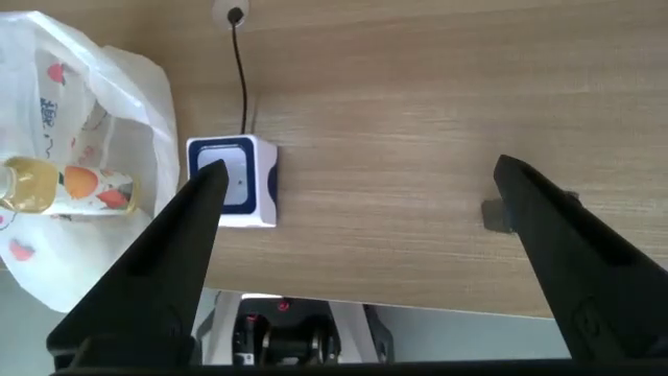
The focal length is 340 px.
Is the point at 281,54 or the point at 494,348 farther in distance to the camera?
the point at 494,348

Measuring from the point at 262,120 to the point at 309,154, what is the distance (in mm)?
78

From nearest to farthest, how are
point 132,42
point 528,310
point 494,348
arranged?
point 528,310 < point 132,42 < point 494,348

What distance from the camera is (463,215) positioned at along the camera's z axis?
1.243ft

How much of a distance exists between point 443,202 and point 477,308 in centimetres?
11.9

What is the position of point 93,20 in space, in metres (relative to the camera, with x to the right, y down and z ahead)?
(-0.364, -0.253, 0.516)

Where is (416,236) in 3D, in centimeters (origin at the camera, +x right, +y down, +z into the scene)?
(9.4, 5.6, 38.5)

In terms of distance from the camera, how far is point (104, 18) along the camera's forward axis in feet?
1.684

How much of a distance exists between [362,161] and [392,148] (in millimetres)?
38

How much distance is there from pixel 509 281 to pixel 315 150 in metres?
0.260

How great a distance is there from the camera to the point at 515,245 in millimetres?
367

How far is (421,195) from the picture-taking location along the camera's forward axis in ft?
1.279

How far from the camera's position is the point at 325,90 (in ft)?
1.403

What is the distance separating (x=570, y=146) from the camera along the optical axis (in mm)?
368

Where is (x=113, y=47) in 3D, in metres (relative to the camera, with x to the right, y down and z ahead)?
(-0.327, -0.207, 0.505)

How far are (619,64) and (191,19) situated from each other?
1.736 feet

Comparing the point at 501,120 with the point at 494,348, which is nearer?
the point at 501,120

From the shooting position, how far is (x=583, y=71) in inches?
14.74

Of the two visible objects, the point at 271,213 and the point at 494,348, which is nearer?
the point at 271,213

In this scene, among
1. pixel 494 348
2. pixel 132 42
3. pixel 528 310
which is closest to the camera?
pixel 528 310

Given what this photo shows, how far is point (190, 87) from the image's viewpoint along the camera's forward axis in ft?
1.530

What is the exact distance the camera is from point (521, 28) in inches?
15.46

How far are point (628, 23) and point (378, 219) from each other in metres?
0.345
